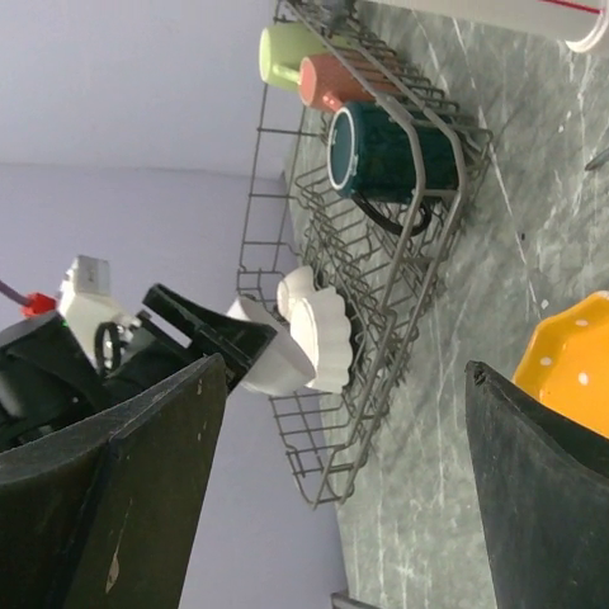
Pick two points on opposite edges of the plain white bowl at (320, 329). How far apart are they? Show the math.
True span ≈ 13.2 cm
Edge pixels: (311, 295), (338, 392)
Span in pixels = √((338 − 311)² + (392 − 295)²) = 101 px
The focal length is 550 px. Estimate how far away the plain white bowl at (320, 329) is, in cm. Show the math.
Distance from the camera = focal length × true span ÷ span in pixels = 550 × 13.2 ÷ 101 = 71.9 cm
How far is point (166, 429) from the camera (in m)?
0.106
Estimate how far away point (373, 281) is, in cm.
65.2
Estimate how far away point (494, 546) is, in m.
0.115
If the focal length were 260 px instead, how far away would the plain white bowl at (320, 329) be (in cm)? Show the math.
Distance from the camera = focal length × true span ÷ span in pixels = 260 × 13.2 ÷ 101 = 34.0 cm
